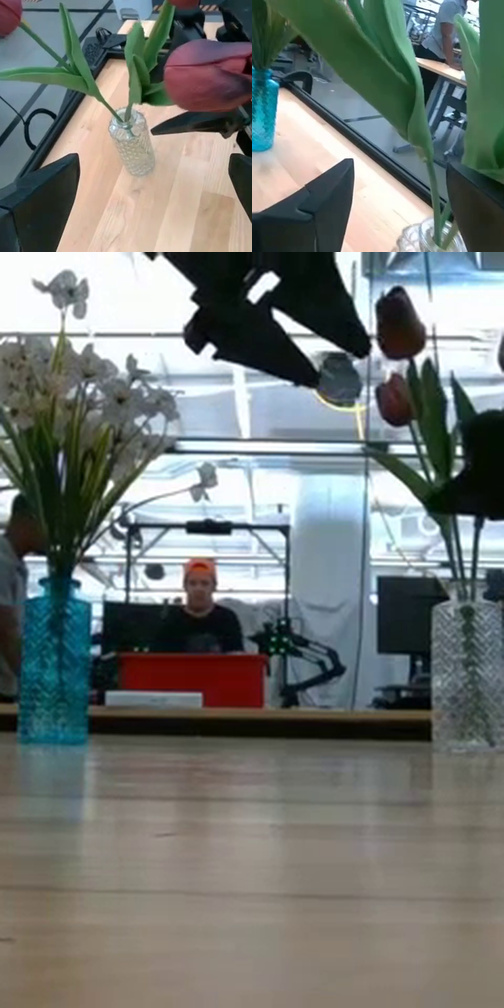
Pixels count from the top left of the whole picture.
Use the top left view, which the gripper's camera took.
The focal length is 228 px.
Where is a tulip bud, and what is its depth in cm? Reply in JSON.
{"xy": [212, 73], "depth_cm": 9.4}
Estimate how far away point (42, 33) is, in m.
2.527
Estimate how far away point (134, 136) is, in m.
0.320
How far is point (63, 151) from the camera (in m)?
0.452
